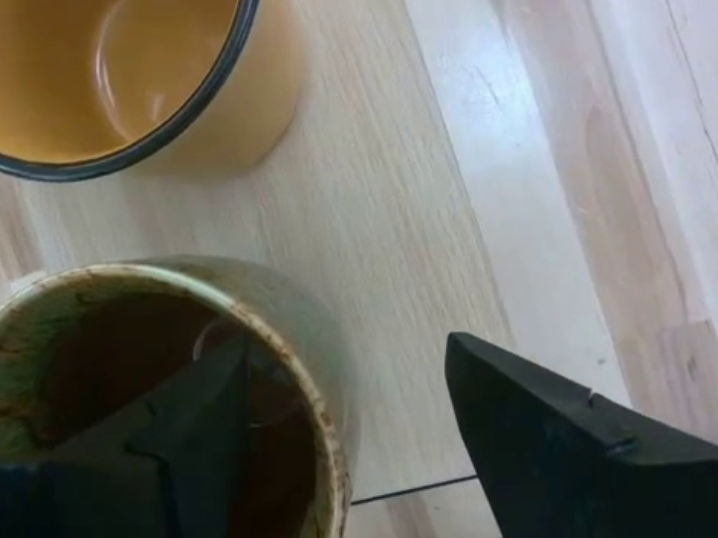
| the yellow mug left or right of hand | Left |
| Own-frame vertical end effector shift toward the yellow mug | Up |
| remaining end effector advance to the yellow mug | 12.7 cm |
